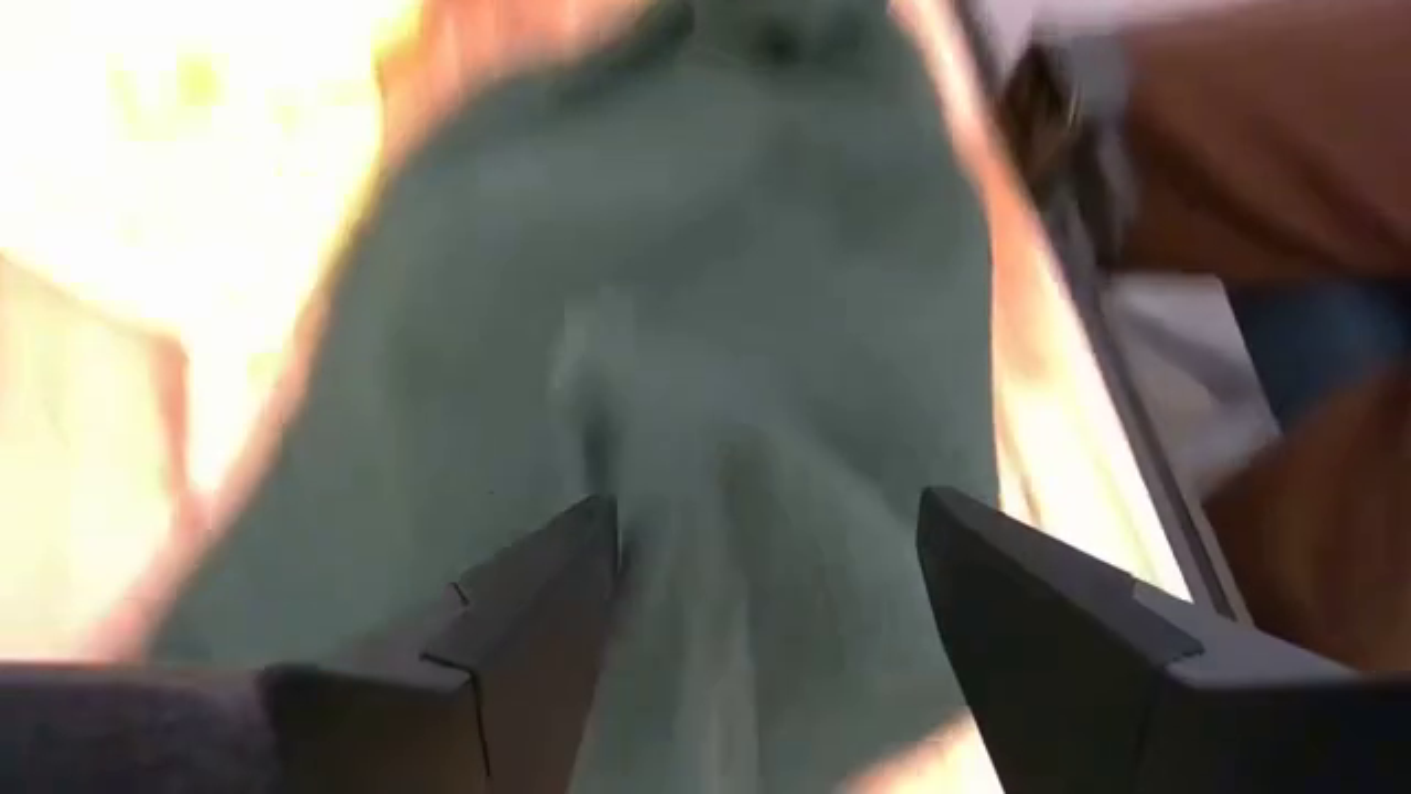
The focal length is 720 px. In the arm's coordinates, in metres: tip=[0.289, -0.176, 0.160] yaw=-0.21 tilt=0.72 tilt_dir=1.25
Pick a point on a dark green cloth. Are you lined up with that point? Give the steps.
Dark green cloth: pixel (706, 309)
Going straight down, the gripper lands at: (697, 615)
Offset right in the picture: about 0.002 m
Offset up in the picture: about 0.120 m
Picture right, in the arm's axes = (cos(yaw), sin(yaw)) = (cos(-0.21), sin(-0.21)) = (0.978, -0.208)
Picture up, in the arm's axes = (-sin(yaw), cos(yaw)) = (0.208, 0.978)
Move = offset right * picture right + offset up * picture up = 0.002 * (0.978, -0.208) + 0.120 * (0.208, 0.978) = (0.027, 0.117) m
Target = tip + move = (0.289, -0.176) + (0.027, 0.117) = (0.316, -0.059) m
Distance to move = sqrt(0.027^2 + 0.117^2) = 0.120 m
Lined up (within 0.02 m)? 0.120 >= 0.02, so no
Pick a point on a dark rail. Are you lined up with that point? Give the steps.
Dark rail: pixel (1138, 400)
Going straight down, the gripper lands at: (697, 615)
Offset right in the picture: about 0.187 m
Offset up in the picture: about 0.089 m
Picture right, in the arm's axes = (cos(yaw), sin(yaw)) = (cos(-0.21), sin(-0.21)) = (0.978, -0.208)
Picture up, in the arm's axes = (-sin(yaw), cos(yaw)) = (0.208, 0.978)
Move = offset right * picture right + offset up * picture up = 0.187 * (0.978, -0.208) + 0.089 * (0.208, 0.978) = (0.201, 0.048) m
Target = tip + move = (0.289, -0.176) + (0.201, 0.048) = (0.490, -0.128) m
Distance to move = sqrt(0.201^2 + 0.048^2) = 0.207 m
Lined up (within 0.02 m)? 0.207 >= 0.02, so no
